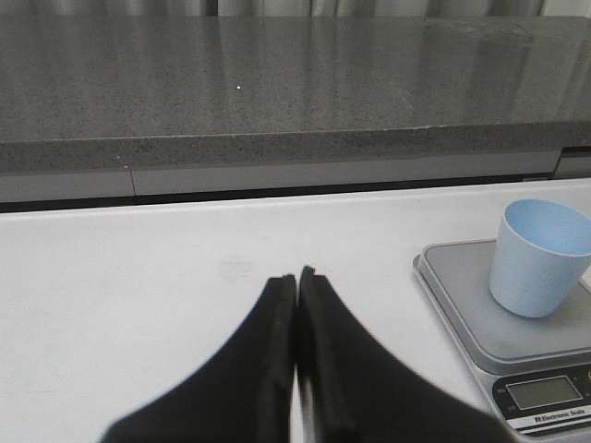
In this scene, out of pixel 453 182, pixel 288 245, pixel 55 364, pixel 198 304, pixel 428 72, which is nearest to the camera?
pixel 55 364

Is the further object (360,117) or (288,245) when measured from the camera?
(360,117)

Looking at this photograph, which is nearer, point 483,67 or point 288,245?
point 288,245

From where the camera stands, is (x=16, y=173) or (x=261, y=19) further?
(x=261, y=19)

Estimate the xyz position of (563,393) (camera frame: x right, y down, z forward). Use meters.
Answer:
(0.208, 0.150, 0.354)

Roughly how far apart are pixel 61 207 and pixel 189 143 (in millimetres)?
193

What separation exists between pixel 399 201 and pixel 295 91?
0.222m

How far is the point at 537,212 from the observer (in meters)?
0.389

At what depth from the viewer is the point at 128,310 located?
1.443 ft

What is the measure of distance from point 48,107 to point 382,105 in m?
0.443

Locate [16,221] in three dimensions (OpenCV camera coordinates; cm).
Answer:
(-33.8, 2.4, 55.0)

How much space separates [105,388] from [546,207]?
395 mm

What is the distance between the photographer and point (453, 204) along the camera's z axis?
1.985 feet

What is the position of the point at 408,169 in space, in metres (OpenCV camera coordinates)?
(0.156, -0.044, 0.630)

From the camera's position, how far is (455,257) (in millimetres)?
463

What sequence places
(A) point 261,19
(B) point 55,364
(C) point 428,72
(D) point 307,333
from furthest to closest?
(A) point 261,19, (C) point 428,72, (B) point 55,364, (D) point 307,333

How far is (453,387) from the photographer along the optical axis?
14.86 inches

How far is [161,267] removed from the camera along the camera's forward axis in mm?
491

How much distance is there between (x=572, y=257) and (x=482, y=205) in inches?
10.86

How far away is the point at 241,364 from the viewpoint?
0.076 m

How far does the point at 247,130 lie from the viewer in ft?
1.817

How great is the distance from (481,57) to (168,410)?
0.894 metres

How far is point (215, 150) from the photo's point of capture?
55.3 centimetres
